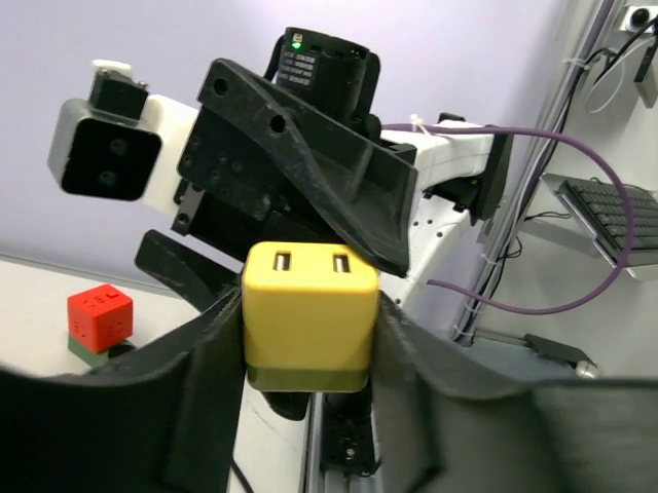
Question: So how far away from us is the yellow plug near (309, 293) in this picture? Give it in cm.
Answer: 11.2 cm

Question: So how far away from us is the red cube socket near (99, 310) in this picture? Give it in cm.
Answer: 50.8 cm

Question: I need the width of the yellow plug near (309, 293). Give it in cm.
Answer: 3.8 cm

